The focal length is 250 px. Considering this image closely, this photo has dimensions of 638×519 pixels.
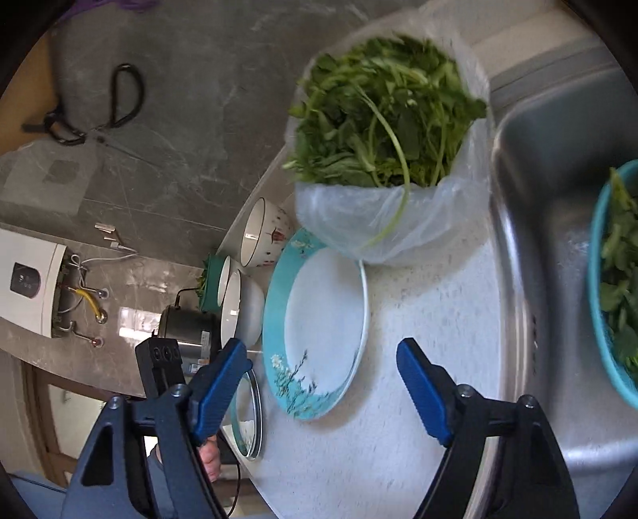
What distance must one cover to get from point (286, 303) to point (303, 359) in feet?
0.33

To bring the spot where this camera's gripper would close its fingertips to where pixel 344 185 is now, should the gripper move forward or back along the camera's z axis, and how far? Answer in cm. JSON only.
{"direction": "forward", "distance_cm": 3.1}

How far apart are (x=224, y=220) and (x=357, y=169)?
478 mm

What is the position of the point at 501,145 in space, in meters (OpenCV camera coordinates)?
(0.147, -0.107, 0.133)

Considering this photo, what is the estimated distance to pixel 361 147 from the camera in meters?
0.14

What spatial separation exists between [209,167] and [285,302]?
0.880 feet

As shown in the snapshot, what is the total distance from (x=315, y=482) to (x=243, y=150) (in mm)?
479

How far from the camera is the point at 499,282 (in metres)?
0.13

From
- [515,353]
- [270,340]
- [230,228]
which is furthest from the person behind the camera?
[230,228]

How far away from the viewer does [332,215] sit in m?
0.17

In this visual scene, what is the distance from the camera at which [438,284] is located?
17.6 centimetres

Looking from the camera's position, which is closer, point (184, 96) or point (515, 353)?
point (515, 353)

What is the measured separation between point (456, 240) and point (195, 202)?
0.50m

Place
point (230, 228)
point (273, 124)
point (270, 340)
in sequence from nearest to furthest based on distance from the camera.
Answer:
point (273, 124) → point (270, 340) → point (230, 228)

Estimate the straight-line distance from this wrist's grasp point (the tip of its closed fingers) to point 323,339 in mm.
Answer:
178

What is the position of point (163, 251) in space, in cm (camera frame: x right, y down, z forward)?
(-58.3, -9.4, 77.1)

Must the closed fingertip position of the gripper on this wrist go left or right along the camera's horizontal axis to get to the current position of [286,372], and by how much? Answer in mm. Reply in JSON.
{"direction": "left", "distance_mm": 51}

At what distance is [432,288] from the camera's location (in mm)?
188

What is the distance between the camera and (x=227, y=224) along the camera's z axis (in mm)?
565

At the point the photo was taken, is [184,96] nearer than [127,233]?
Yes

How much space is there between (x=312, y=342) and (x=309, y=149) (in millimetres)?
241

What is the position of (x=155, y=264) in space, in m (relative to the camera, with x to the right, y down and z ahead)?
(-0.686, -0.050, 0.850)

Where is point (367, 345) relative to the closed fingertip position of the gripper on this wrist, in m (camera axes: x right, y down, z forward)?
(0.045, 0.030, 0.094)

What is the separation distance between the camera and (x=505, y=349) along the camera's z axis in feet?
0.39

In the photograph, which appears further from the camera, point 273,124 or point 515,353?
point 273,124

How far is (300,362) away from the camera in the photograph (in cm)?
33.6

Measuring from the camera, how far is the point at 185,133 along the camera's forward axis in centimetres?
27.5
